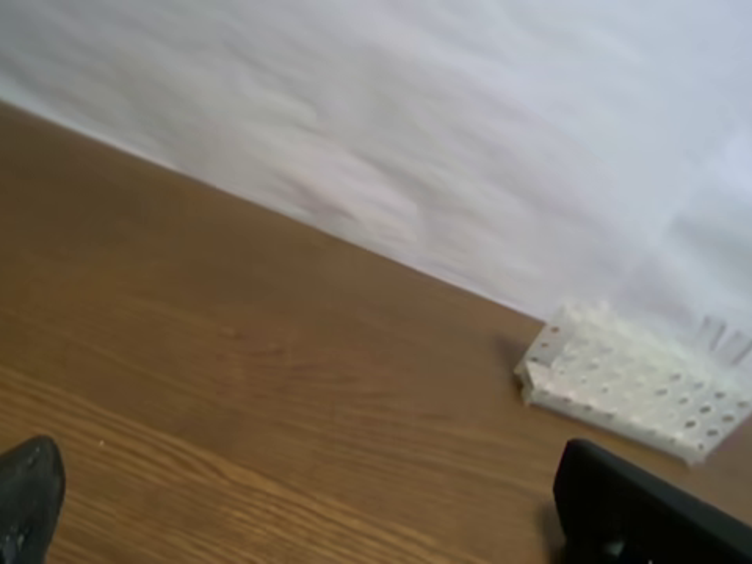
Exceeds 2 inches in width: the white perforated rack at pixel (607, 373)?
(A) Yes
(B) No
(A) Yes
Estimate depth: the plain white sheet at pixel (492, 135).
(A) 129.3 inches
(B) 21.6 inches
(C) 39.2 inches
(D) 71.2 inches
(B) 21.6 inches
